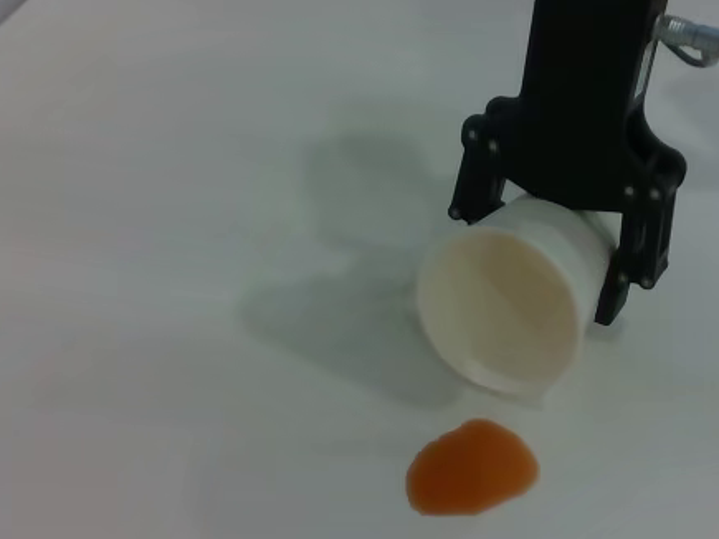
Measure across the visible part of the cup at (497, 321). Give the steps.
True size: about 8.1 cm
Edges: (480, 388), (531, 199)
Apparent size = sqrt((531 - 480)^2 + (388 - 199)^2) = 196 px
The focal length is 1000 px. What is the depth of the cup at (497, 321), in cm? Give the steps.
Depth = focal length * true size / apparent size = 1000 * 8.1 / 196 = 41.3 cm
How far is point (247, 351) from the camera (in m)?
0.43
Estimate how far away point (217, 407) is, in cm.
40.4
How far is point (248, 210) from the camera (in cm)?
50.2
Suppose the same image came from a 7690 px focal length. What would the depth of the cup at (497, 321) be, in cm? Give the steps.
Depth = focal length * true size / apparent size = 7690 * 8.1 / 196 = 317.8 cm
